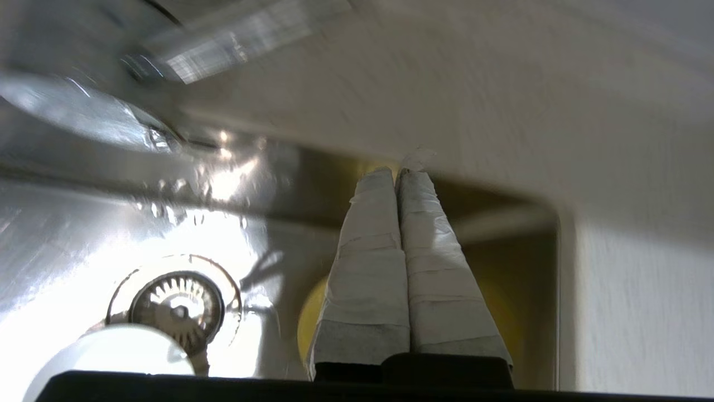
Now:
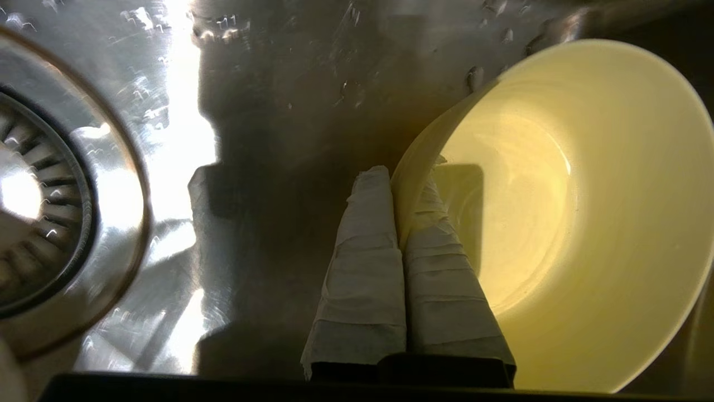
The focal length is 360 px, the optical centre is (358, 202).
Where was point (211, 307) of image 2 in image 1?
[262, 360]
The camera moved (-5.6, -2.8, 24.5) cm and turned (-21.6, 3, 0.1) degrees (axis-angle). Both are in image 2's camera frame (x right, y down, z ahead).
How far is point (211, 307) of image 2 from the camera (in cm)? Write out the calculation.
In image 1: (262, 360)
Lens distortion: small
With the camera's turn undone = (262, 360) rotated by (21.6, -3, -0.1) degrees = (251, 216)
Parallax in y = 216 - 307 = -91 px
Pixels from centre = 216 - 202 = 14 px
Depth = (focal length * move down - pixels from centre * move ahead) / parallax = (360 * (-2.8) - 14 * 24.5) / (-91) = (-1008 - 343) / (-91) = -1351 / (-91) = 14.8 cm
